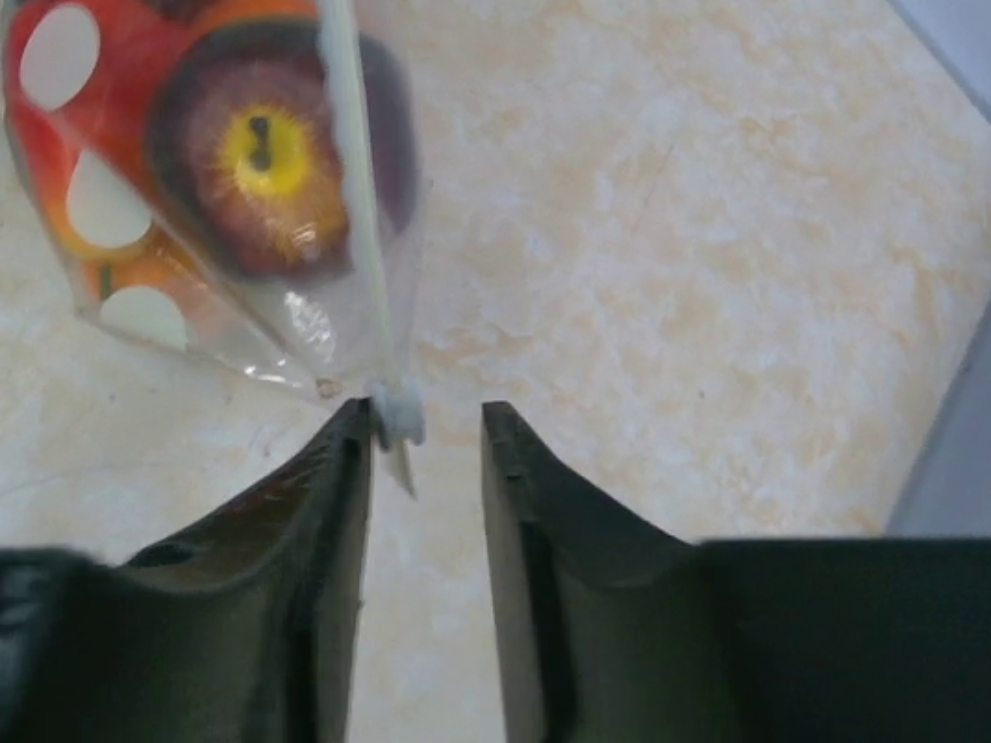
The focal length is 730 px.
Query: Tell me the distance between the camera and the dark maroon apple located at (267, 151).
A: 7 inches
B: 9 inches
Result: A
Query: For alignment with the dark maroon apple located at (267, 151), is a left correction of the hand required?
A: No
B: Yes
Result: B
